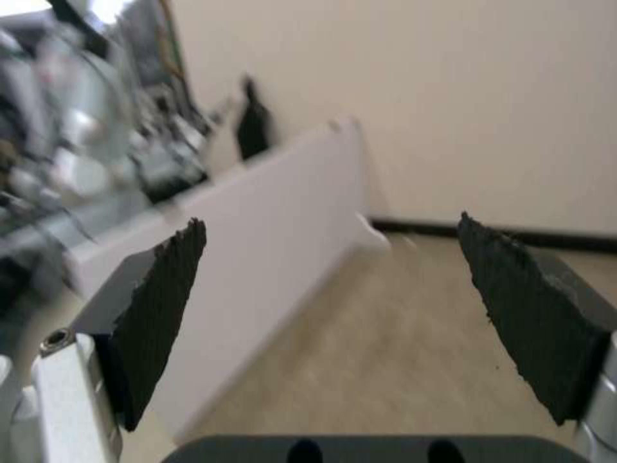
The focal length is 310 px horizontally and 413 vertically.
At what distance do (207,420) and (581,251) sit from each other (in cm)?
116.1

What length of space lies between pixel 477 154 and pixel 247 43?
1146mm

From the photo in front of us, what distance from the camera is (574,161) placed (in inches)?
36.08

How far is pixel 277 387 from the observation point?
0.837 meters

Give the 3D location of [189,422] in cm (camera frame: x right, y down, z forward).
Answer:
(-30.0, 36.4, 79.2)

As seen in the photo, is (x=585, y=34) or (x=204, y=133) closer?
(x=585, y=34)

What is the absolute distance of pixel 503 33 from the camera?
92.5 centimetres

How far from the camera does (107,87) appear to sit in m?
0.955

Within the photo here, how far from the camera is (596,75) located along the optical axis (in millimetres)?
833

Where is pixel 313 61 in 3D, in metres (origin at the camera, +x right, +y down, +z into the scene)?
(0.023, -0.560, 1.369)

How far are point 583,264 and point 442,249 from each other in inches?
15.90

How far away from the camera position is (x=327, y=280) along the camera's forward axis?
1198 mm

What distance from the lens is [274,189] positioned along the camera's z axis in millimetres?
974

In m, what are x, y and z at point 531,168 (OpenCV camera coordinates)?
(0.711, -0.151, 0.989)

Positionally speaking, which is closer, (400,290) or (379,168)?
(400,290)

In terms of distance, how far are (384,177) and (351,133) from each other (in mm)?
198

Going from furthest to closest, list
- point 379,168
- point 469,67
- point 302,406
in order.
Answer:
point 379,168
point 469,67
point 302,406

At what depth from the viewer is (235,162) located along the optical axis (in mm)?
1951

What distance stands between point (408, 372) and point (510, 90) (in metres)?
0.722

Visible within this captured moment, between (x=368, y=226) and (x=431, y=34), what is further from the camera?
(x=368, y=226)

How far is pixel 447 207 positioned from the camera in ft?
3.933

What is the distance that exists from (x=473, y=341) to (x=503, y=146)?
1.709 feet

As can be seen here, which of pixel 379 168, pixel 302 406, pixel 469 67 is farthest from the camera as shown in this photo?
pixel 379 168
